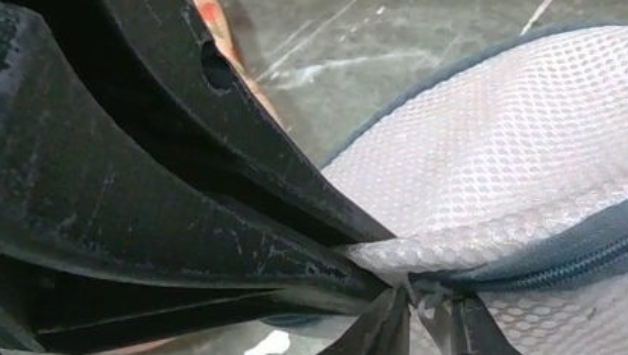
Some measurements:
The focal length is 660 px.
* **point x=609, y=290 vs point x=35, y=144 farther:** Point x=609, y=290
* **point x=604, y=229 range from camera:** 12.6 cm
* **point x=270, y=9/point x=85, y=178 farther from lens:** Point x=270, y=9
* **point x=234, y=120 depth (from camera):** 11.9 cm
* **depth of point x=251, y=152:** 12.2 cm
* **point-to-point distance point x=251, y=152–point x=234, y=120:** 0.6 cm
